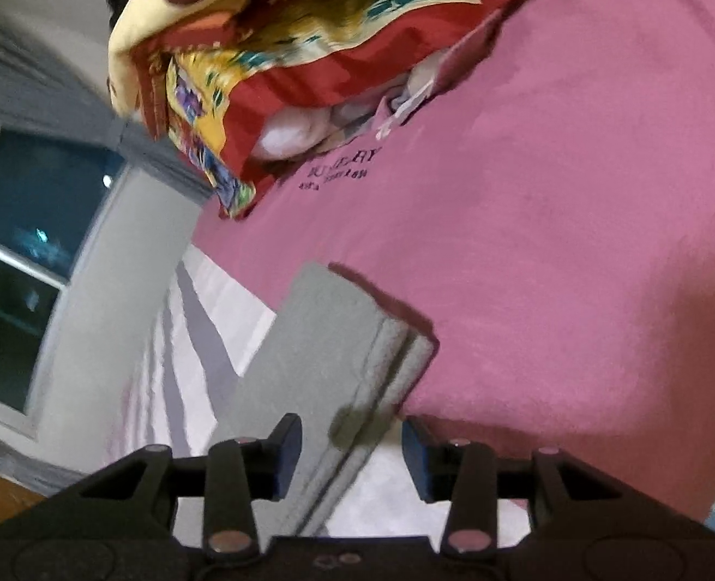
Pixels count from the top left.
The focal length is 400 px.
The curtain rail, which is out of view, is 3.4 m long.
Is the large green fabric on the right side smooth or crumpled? The large fabric on the right is pink, not green, and it looks mostly smooth.
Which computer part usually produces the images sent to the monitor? The graphics card (GPU)
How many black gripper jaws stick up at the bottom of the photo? There are two black gripper jaws.
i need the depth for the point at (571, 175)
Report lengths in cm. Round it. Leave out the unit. 16
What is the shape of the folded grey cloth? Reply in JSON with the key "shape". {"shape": "rectangular"}
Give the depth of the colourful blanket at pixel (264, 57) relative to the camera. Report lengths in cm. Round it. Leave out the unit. 40
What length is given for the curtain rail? 3.4 m
